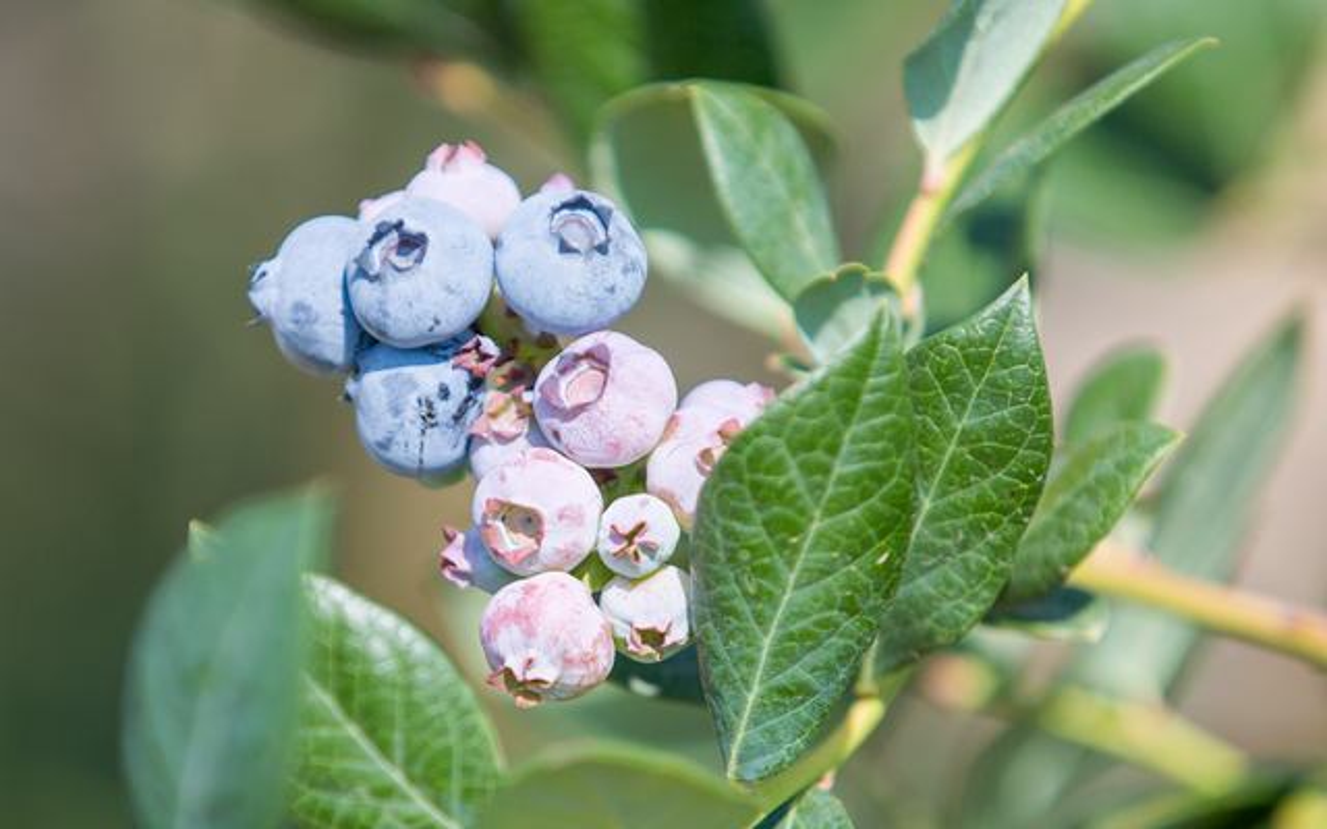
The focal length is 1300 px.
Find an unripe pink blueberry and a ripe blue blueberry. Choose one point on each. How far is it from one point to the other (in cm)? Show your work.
Unripe pink blueberry: pixel (606, 401), depth ≈ 11.5 cm
Ripe blue blueberry: pixel (309, 297), depth ≈ 12.2 cm
Offset in the image plane ≈ 3.0 cm
Depth offset = 12.2 − 11.5 = 0.7 cm
Total distance = √(offset in the image plane² + depth offset²) = √(3.0² + 0.7²) = 3.1 cm
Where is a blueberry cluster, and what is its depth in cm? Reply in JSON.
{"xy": [515, 405], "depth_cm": 12.2}
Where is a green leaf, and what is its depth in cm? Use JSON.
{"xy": [803, 550], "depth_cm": 11.0}
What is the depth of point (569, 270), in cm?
11.8
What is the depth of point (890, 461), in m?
0.109
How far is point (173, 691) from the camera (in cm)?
10.5
